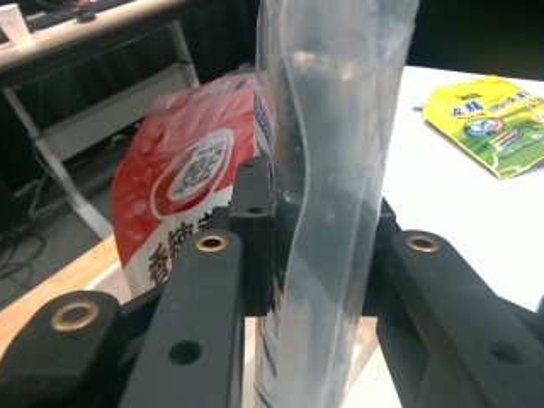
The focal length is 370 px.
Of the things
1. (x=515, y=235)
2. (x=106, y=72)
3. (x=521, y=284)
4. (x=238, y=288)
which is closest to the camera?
(x=238, y=288)

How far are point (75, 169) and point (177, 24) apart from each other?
0.891 metres

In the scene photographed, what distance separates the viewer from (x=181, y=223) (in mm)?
251

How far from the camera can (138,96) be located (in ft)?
5.825

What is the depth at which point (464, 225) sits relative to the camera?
0.355 m

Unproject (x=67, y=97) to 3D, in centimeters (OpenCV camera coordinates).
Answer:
(-94.1, -48.9, 168.9)

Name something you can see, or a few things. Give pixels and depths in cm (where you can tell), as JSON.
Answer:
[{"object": "red packet", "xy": [186, 179], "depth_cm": 23.4}, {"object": "clear bag", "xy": [334, 128]}]

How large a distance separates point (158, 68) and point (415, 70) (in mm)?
1659

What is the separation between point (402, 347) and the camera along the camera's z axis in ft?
0.250

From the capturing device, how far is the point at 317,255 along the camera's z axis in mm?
78

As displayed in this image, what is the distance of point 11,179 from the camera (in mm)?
1630

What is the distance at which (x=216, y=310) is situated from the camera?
0.200 feet

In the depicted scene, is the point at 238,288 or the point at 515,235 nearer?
the point at 238,288

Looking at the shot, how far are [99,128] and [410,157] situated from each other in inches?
61.50

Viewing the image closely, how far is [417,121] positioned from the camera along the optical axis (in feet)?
1.680

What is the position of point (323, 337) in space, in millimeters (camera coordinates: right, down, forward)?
(12, 31, 86)

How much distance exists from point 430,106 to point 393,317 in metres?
0.489

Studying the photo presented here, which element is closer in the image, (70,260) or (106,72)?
(70,260)
